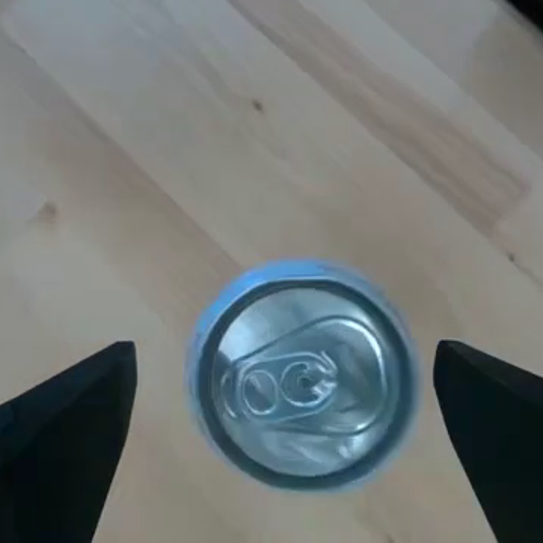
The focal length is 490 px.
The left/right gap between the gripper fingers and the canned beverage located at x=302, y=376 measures 6 mm right.
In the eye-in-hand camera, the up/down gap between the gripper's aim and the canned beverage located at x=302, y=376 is 9 mm down.
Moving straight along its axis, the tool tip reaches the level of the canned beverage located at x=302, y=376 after 9 mm.
